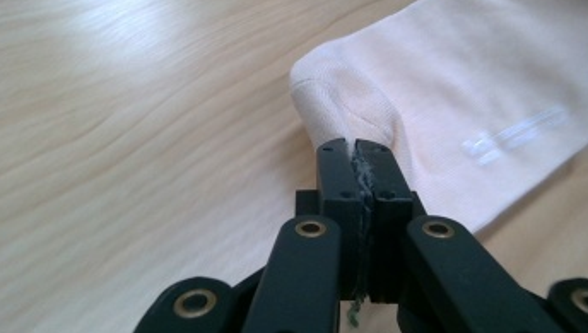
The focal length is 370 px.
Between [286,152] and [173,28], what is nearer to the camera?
[286,152]

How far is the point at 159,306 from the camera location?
0.194ft

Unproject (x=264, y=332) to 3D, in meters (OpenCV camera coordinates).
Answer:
(-0.004, 0.022, 0.050)

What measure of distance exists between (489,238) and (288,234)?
9.2 centimetres

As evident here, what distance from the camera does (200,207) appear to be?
5.15 inches

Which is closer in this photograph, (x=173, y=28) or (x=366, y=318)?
(x=366, y=318)

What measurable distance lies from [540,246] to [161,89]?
16.1 centimetres

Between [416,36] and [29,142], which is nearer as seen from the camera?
[29,142]

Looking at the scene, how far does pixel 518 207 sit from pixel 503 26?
0.102 meters

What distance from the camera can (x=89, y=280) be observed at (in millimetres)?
116

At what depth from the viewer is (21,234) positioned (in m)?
0.122

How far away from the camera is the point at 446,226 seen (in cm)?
7.2

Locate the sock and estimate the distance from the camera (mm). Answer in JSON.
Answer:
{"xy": [498, 96], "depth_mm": 169}

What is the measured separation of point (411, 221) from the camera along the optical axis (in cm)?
7.4

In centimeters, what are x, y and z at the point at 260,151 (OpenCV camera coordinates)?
(-1.3, -0.6, 14.4)

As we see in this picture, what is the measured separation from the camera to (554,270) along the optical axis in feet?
0.420

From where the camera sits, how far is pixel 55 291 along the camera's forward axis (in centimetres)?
11.4

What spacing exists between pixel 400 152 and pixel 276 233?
0.172 feet
